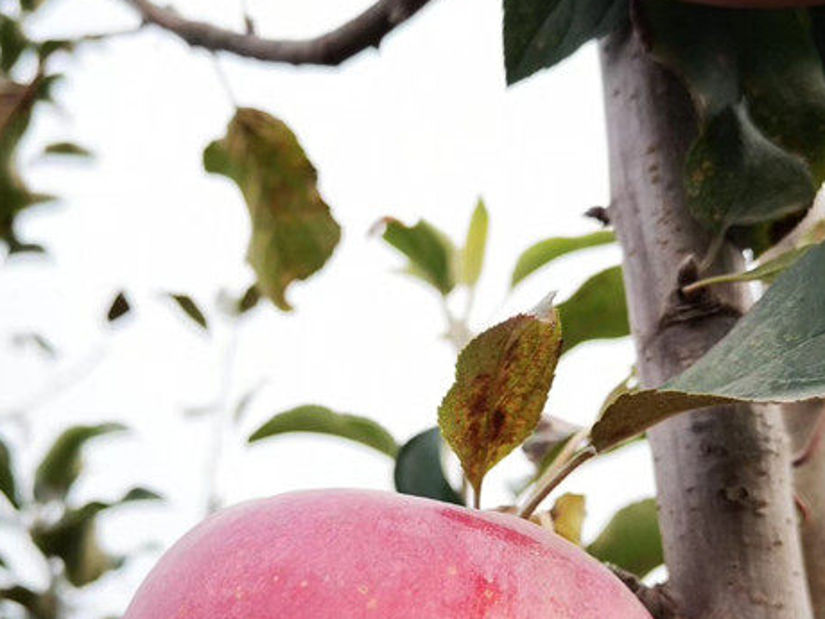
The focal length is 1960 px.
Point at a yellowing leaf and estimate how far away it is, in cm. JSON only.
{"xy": [275, 200], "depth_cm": 47.2}
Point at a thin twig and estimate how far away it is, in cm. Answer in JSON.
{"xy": [347, 31], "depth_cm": 38.5}
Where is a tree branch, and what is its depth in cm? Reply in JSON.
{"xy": [673, 334], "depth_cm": 35.3}
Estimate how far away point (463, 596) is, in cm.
28.8
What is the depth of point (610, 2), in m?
0.369
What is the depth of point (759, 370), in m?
0.289
